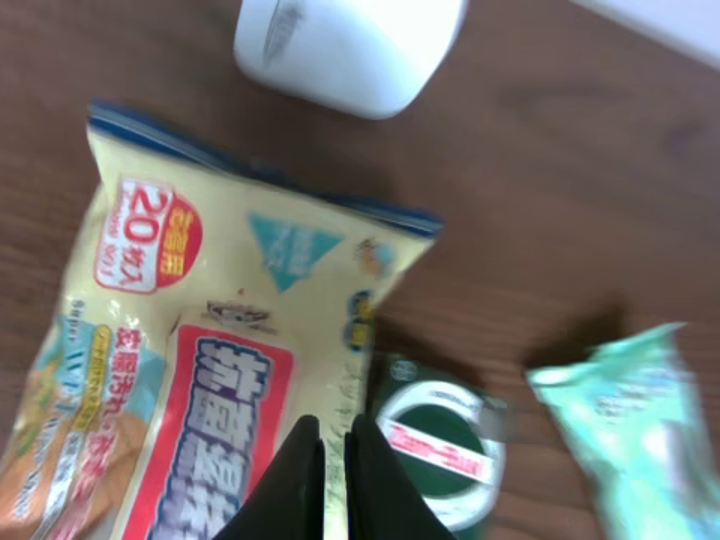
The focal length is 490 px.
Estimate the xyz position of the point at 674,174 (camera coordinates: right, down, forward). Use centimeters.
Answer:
(20.7, -6.3, 33.3)

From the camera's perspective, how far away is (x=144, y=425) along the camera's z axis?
0.15 meters

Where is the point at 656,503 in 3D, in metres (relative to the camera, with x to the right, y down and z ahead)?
(0.130, 0.103, 0.221)

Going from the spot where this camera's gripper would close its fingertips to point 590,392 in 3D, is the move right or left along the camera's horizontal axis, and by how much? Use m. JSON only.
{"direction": "right", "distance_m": 0.111}

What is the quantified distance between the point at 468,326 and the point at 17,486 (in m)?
0.19

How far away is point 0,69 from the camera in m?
0.18

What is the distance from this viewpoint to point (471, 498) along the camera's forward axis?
194 millimetres

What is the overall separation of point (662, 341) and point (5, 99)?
31.1 cm

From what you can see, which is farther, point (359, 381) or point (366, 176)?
point (366, 176)

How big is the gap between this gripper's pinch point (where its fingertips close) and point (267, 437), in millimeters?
73

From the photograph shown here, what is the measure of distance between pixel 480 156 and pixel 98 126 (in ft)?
0.62

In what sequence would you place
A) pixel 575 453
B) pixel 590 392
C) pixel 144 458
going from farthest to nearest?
pixel 575 453 > pixel 590 392 > pixel 144 458

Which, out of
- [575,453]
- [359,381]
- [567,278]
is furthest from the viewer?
[567,278]

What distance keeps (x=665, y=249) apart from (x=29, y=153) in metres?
0.34

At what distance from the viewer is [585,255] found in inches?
11.16

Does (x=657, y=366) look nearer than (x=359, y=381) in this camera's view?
No

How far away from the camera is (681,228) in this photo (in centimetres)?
32.3

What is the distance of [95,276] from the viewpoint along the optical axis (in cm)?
15.2

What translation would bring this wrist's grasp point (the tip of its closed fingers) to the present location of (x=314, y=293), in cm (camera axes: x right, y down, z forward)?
(-1.0, -2.6, 7.7)

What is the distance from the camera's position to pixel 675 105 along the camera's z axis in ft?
1.15

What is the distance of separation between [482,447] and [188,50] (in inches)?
8.46

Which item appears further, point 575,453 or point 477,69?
point 477,69

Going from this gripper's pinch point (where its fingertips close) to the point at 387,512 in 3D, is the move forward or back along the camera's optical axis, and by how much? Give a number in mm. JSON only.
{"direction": "back", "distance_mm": 32}

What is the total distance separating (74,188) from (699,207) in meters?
0.37

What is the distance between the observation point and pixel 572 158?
29.8cm

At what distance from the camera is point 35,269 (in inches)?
6.78

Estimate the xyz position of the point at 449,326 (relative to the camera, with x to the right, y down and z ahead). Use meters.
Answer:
(0.042, 0.027, 0.237)
